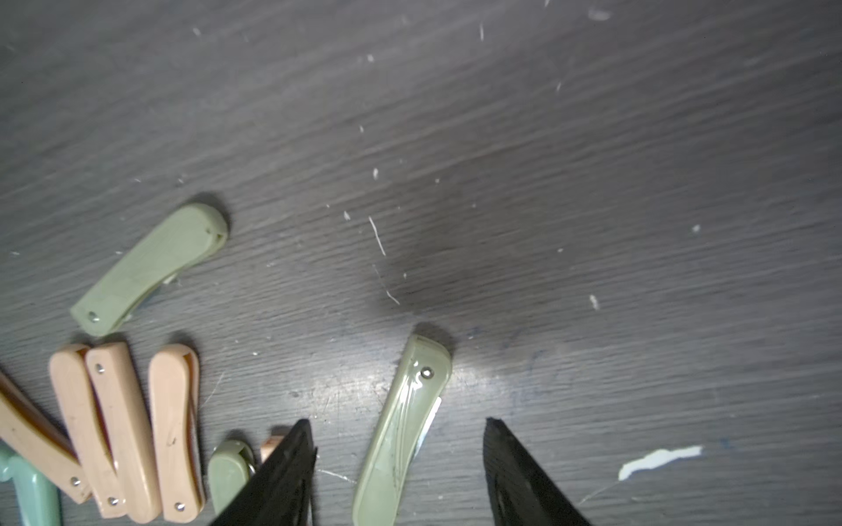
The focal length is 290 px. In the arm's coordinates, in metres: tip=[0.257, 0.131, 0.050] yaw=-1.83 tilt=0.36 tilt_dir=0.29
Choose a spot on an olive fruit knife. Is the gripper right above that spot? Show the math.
Olive fruit knife: pixel (400, 432)
Going straight down, the gripper lands at: (425, 372)
Offset right in the image ≈ -0.012 m
Offset up in the image ≈ -0.031 m
Image right, in the arm's axes = (cos(yaw), sin(yaw)) = (cos(-1.83), sin(-1.83)) = (-0.256, -0.967)
Image up, in the arm's axes = (-sin(yaw), cos(yaw)) = (0.967, -0.256)
Move = offset right × image right + offset up × image up = -0.012 × (-0.256, -0.967) + (-0.031) × (0.967, -0.256) = (-0.027, 0.020) m
Target = tip + move = (0.257, 0.131) + (-0.027, 0.020) = (0.230, 0.151) m
Length of the move = √((-0.027)² + 0.020²) = 0.034 m
Lined up (within 0.02 m)? 0.034 ≥ 0.02, so no
